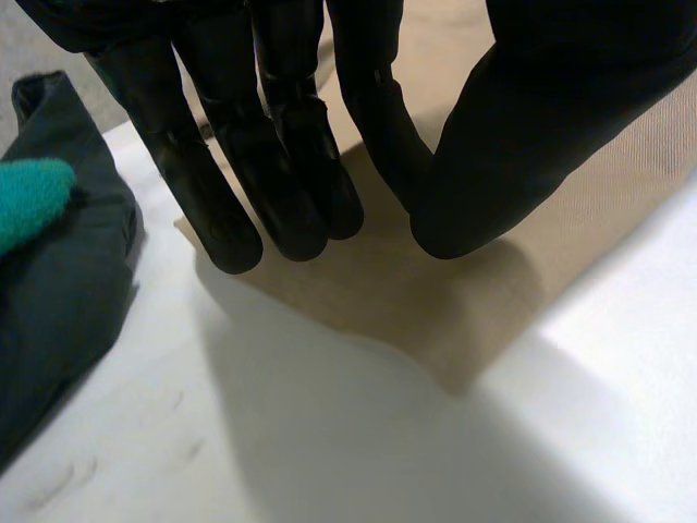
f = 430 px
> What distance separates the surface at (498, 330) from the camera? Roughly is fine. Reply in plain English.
The camera sees the surface at (498, 330) at a depth of 13 cm.
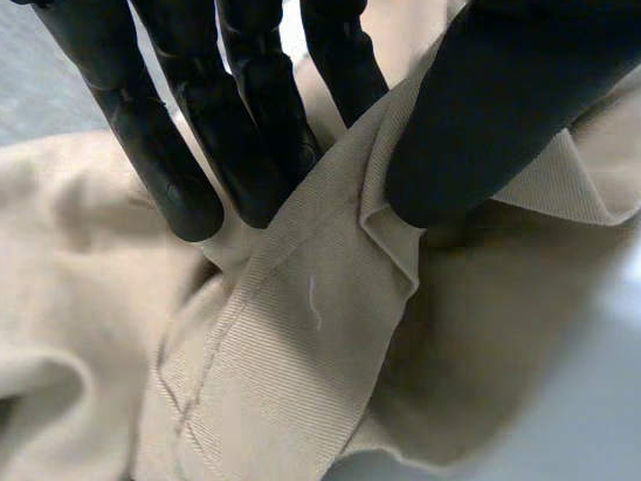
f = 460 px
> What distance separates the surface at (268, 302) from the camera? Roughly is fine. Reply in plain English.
The camera sees the surface at (268, 302) at a depth of 12 cm.
